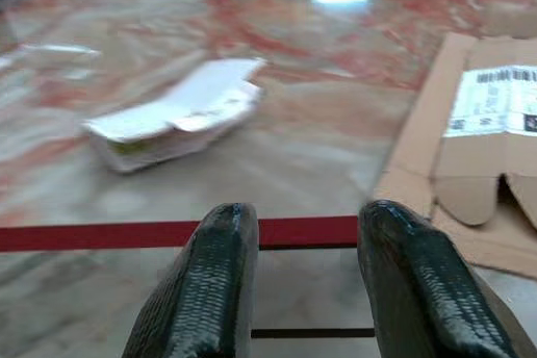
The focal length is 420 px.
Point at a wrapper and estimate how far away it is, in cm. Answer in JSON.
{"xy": [176, 113], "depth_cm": 25.7}
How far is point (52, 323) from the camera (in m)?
1.045
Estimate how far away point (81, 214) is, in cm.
22.8
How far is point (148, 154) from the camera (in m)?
0.250
